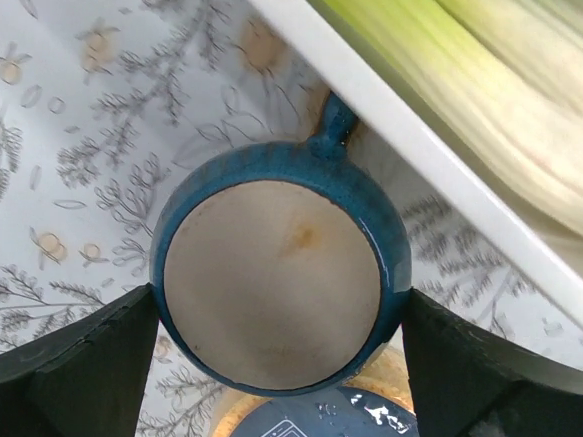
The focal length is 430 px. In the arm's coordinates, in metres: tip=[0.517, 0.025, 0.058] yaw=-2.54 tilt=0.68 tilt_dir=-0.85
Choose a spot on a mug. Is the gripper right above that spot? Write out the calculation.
Mug: at (274, 285)
Where the gripper would land: (277, 298)
Gap right in the picture ≈ 0.002 m
Gap up in the picture ≈ 0.014 m
Picture right, in the arm's axes = (cos(yaw), sin(yaw)) = (cos(-2.54), sin(-2.54)) = (-0.824, -0.566)
Picture up, in the arm's axes = (-sin(yaw), cos(yaw)) = (0.566, -0.824)
Move = gap right · picture right + gap up · picture up = 0.002 · (-0.824, -0.566) + 0.014 · (0.566, -0.824) = (0.006, -0.013) m
New position = tip + move = (0.517, 0.025) + (0.006, -0.013) = (0.523, 0.012) m
Distance to move = √(0.006² + (-0.013)²) = 0.014 m
Lined up (within 0.02 m)? 0.014 < 0.02, so yes
